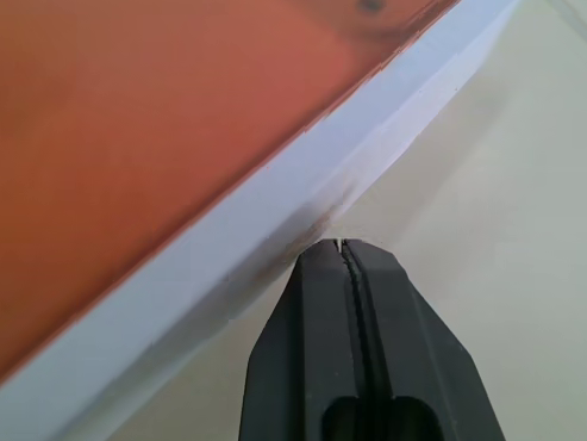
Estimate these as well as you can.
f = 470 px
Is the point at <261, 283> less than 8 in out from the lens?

Yes.

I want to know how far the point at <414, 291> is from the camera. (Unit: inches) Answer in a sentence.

The estimated depth of the point at <414, 291> from the camera is 2.9 in.

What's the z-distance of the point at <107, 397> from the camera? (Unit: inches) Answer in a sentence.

The point at <107, 397> sits 2.7 in from the camera.

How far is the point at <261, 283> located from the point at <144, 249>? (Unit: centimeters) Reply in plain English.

Straight-line distance, the point at <261, 283> to the point at <144, 249>: 2.2 cm.

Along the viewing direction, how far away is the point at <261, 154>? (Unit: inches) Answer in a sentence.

The point at <261, 154> is at a depth of 3.6 in.

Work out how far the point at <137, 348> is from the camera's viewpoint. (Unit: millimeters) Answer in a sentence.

The camera is separated from the point at <137, 348> by 68 mm.

